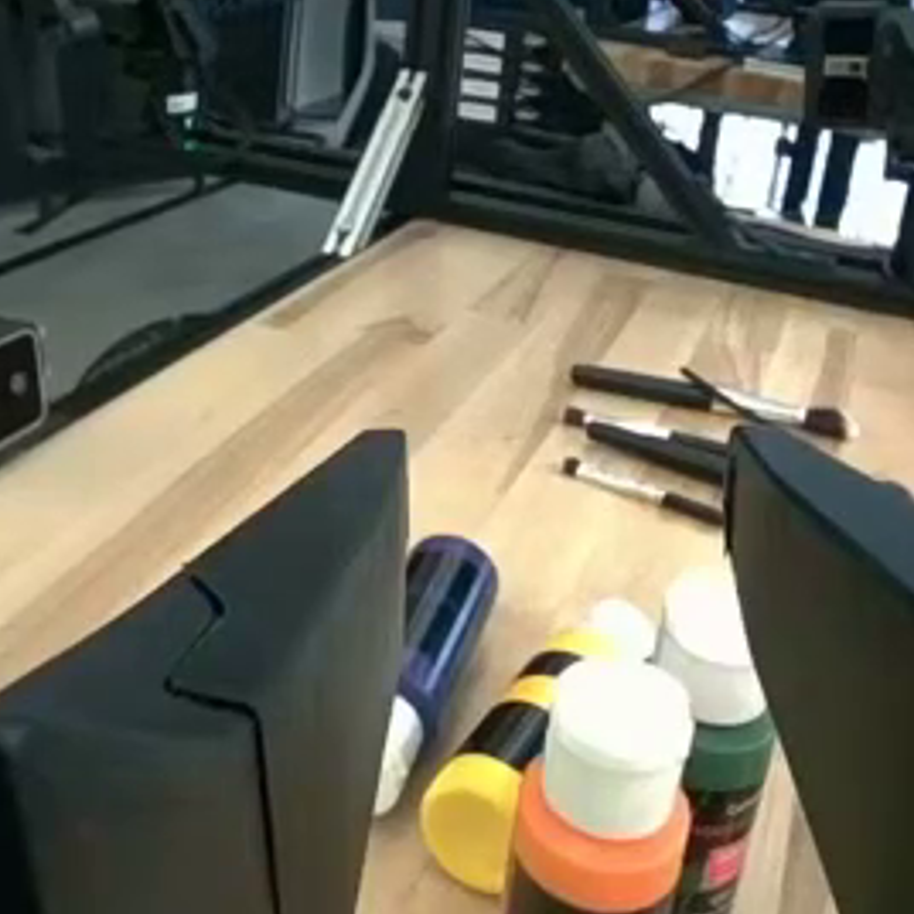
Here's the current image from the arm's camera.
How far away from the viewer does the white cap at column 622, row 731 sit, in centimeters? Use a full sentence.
In camera coordinates, the white cap at column 622, row 731 has a depth of 20.1 cm.
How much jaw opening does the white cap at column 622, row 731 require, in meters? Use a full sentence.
The breadth of the white cap at column 622, row 731 is about 0.025 m.
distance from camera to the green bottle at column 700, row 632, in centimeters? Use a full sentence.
From the lens, the green bottle at column 700, row 632 is about 23.3 cm away.
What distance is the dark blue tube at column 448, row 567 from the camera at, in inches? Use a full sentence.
In this image, the depth of the dark blue tube at column 448, row 567 is roughly 14.1 in.
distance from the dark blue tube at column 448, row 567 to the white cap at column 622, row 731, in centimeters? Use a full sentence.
The direct distance between the dark blue tube at column 448, row 567 and the white cap at column 622, row 731 works out to 16.3 cm.
